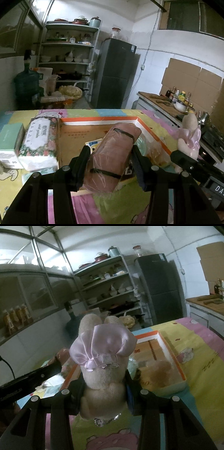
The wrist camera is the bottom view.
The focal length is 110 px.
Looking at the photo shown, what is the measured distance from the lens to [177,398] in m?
0.061

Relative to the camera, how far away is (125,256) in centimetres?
178.7

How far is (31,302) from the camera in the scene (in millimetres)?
785

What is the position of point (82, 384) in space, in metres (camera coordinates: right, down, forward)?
(-0.026, 0.041, 0.085)

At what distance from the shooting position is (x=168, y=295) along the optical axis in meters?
1.639

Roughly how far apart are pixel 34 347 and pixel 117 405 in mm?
818

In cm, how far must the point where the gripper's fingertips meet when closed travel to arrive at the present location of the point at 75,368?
24.9

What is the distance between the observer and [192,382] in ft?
0.515

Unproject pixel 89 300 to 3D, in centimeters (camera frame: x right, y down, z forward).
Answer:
(-44.1, -74.2, 198.6)

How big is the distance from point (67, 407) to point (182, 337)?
367 mm

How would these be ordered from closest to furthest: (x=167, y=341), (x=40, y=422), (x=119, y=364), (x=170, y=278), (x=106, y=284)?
1. (x=40, y=422)
2. (x=119, y=364)
3. (x=167, y=341)
4. (x=170, y=278)
5. (x=106, y=284)

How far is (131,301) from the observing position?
2.044 m

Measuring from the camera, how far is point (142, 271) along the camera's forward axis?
58.20 inches

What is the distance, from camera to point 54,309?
3.753 feet

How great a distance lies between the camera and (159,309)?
69.08 inches

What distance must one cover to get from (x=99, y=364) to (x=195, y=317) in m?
1.211

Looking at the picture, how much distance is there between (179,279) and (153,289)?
0.655 metres

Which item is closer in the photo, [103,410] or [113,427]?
[103,410]

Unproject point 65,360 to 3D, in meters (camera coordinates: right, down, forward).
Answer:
(-0.080, 0.038, 0.168)

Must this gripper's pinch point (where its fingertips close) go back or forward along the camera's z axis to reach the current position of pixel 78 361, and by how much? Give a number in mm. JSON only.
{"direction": "back", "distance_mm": 37}

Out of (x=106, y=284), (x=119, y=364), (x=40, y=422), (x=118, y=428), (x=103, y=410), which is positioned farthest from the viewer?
(x=106, y=284)

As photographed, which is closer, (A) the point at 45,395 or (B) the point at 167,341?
(A) the point at 45,395

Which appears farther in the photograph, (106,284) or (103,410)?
(106,284)

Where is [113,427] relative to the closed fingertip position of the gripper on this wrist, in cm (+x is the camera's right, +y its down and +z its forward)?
(1.2, 11.9, 1.6)

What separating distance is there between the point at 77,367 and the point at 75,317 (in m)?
0.884

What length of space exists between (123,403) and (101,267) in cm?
244.5

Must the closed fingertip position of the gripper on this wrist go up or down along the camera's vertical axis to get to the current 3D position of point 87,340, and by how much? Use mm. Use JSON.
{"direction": "up", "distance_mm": 41}
